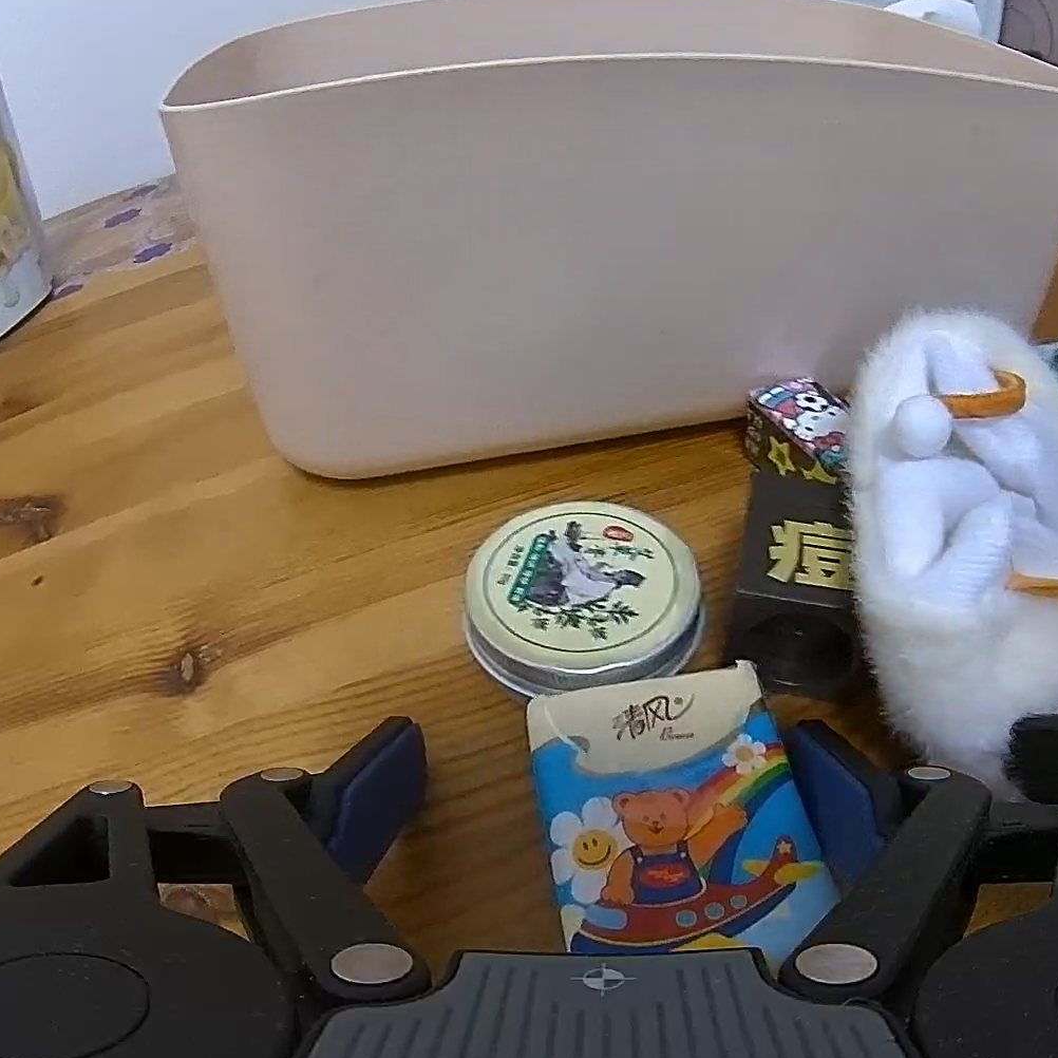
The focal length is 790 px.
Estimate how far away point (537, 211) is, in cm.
16.7
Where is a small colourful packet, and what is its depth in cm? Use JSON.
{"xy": [675, 819], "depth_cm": 12.5}
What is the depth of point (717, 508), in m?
0.221
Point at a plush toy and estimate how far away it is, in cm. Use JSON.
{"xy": [998, 581], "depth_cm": 13.1}
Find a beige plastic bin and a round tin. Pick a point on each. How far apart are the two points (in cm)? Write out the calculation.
Beige plastic bin: at (493, 223), depth ≈ 16.7 cm
Round tin: at (582, 594), depth ≈ 16.9 cm
Gap in the image plane ≈ 8.6 cm
Depth gap = 16.9 - 16.7 = 0.2 cm
Total distance = sqrt(gap in the image plane^2 + depth gap^2) = sqrt(8.6^2 + 0.2^2) = 8.6 cm
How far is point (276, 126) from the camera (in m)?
0.136
